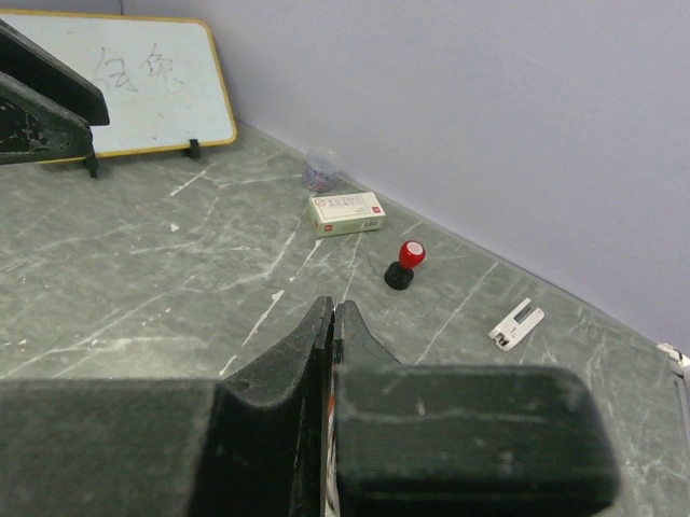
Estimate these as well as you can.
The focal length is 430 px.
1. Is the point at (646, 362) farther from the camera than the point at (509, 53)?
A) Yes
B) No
A) Yes
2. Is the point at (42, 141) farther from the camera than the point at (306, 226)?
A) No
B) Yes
A) No
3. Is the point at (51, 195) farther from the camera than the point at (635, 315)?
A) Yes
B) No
B) No
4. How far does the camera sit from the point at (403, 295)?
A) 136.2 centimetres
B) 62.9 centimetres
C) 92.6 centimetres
B) 62.9 centimetres
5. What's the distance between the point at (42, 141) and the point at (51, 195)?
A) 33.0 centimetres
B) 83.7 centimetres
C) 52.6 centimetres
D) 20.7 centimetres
C) 52.6 centimetres
